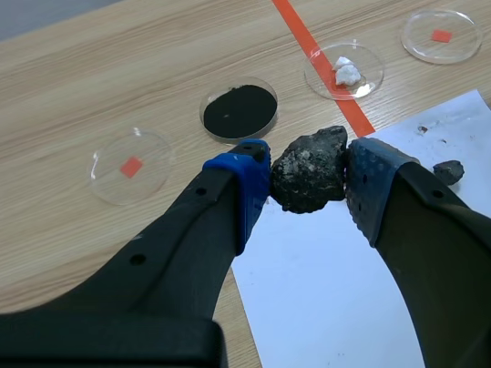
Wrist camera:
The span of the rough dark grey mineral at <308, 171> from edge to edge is 2.7 cm.
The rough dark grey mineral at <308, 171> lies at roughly 12.9 cm from the camera.
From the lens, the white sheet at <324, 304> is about 29.1 cm away.
